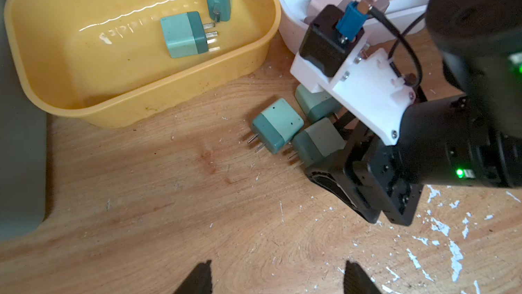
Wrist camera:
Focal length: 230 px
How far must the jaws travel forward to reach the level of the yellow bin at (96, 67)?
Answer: 8.6 in along the approach axis.
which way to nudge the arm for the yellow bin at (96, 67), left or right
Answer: Left, judging by the image.
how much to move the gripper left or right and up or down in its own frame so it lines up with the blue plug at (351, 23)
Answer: Go 1.9 in right and 3.3 in up.
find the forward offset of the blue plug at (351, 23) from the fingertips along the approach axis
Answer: Something like 3.9 in.
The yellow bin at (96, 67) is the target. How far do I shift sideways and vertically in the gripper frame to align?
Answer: It's 8.3 in left and 1.4 in up.
